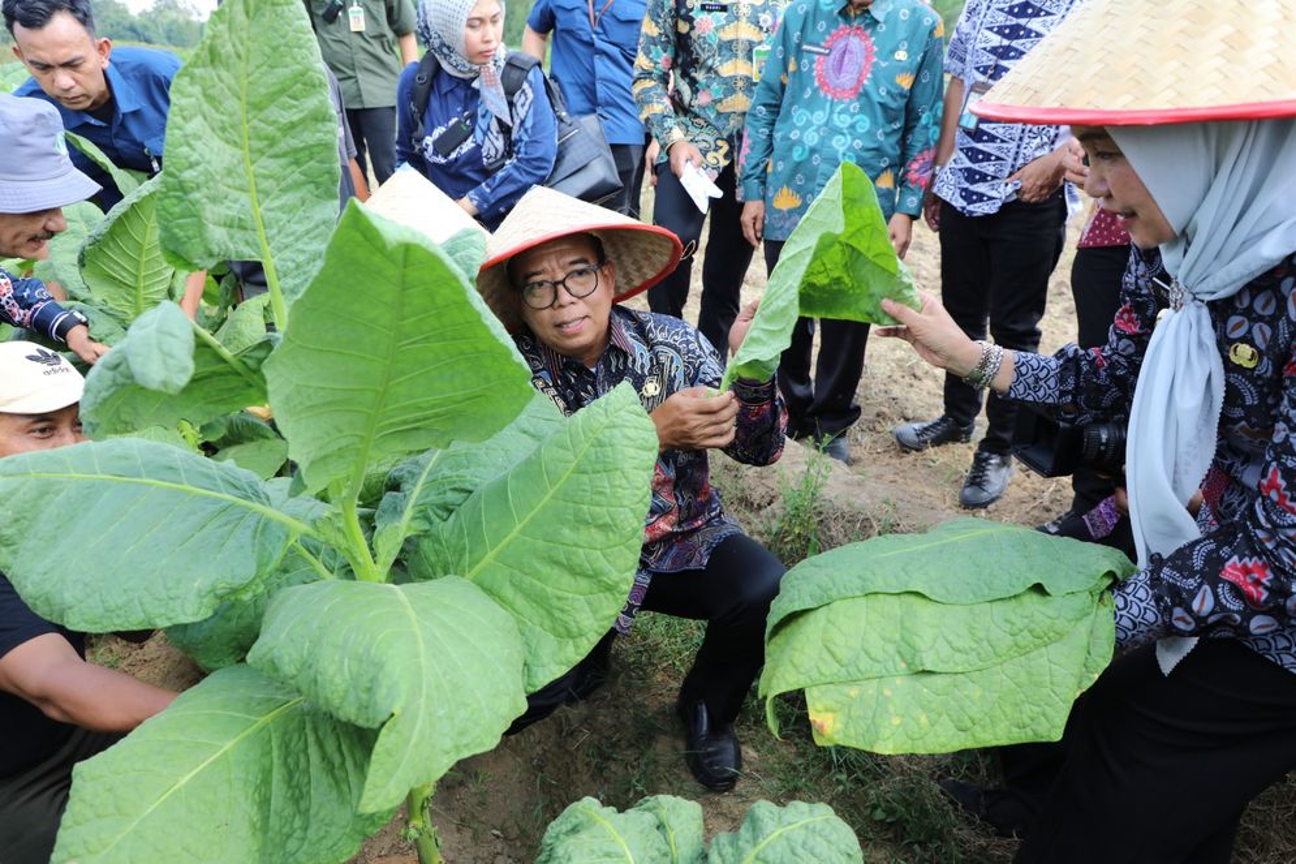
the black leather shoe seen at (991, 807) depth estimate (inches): 89.5
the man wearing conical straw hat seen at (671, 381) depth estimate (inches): 88.5
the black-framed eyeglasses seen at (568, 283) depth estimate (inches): 83.0
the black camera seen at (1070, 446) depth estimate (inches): 80.2
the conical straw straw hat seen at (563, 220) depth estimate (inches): 80.2
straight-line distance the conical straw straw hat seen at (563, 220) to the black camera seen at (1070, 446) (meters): 0.907
